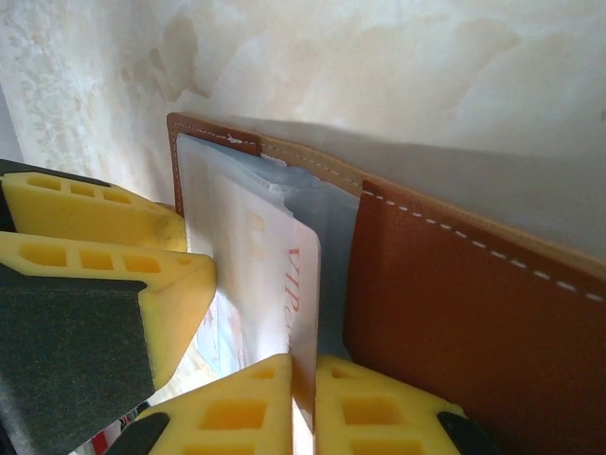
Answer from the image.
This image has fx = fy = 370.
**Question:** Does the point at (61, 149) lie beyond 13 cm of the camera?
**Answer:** Yes.

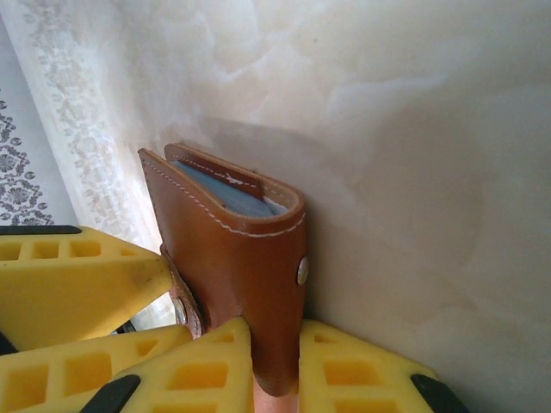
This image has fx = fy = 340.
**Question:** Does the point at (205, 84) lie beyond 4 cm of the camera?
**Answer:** Yes.

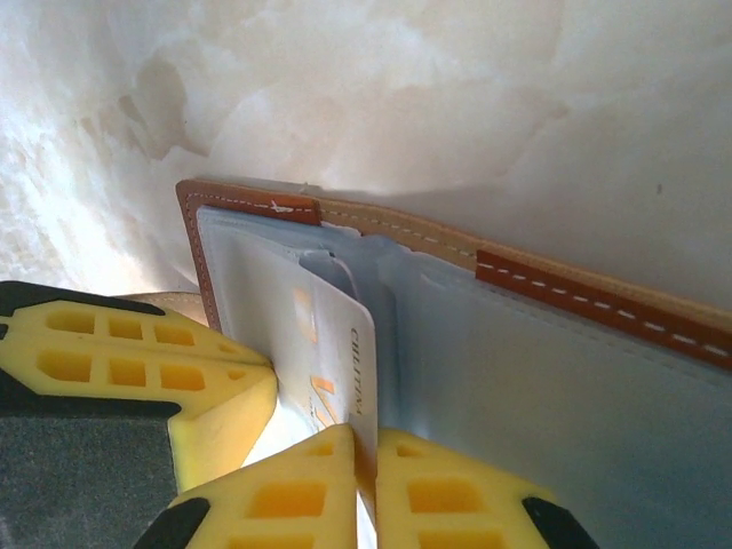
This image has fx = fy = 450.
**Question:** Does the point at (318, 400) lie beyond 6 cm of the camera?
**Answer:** Yes.

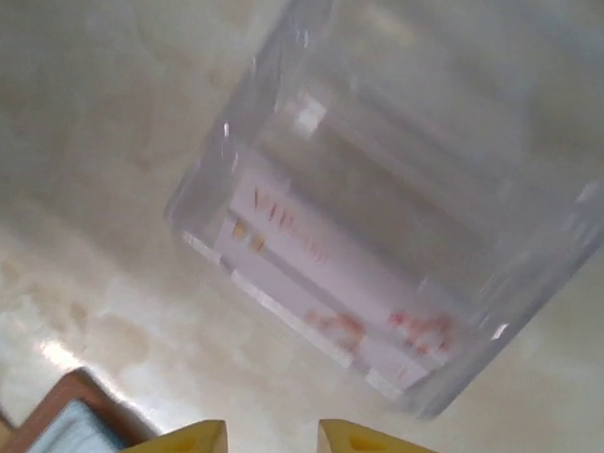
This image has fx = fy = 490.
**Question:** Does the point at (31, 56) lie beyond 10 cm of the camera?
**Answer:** Yes.

